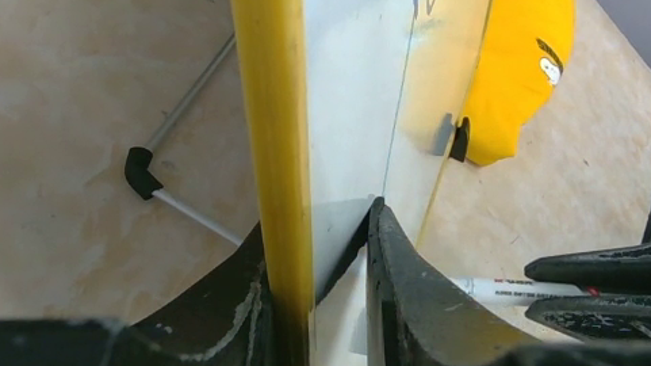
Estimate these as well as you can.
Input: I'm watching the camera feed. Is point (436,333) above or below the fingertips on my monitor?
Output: Below.
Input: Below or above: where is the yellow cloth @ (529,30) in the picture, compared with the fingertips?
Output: Above.
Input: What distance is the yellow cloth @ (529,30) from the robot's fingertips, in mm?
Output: 387mm.
